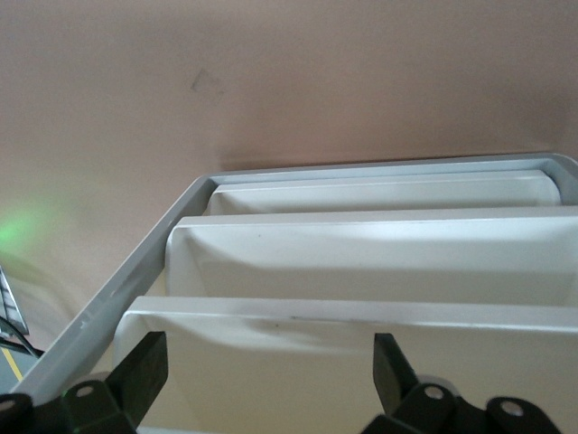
Give the 3D distance separating the surface at <43, 371> and the surface at <318, 177>. -> I get 211mm.
Work out how far the surface at <43, 371> is from the camera's viewpoint. -> The depth is 148mm.
What's the straight distance from the surface at <416, 60> over to the surface at <322, 264>? -> Looks like 151mm.
which one is more distant the surface at <4, 162> or the surface at <322, 264> -> I'd go with the surface at <4, 162>.
What's the camera's distance to the surface at <97, 333>? -> The camera is 172mm from the surface at <97, 333>.
Depth reading at the surface at <318, 177>? -> 284mm or so.
What is the Euclidean distance between the surface at <4, 162> and the surface at <97, 333>? -> roughly 302mm
